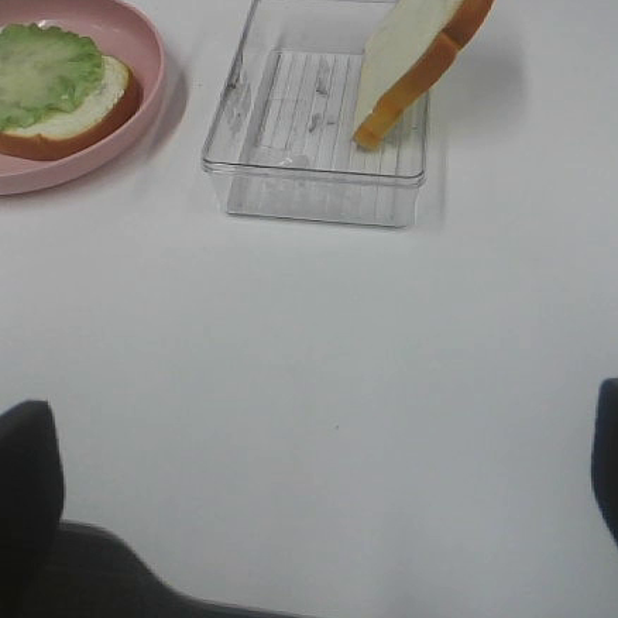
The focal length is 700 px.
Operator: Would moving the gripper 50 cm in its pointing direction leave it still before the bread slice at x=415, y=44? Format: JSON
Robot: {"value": false}
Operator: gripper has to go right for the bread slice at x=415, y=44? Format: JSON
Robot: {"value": true}
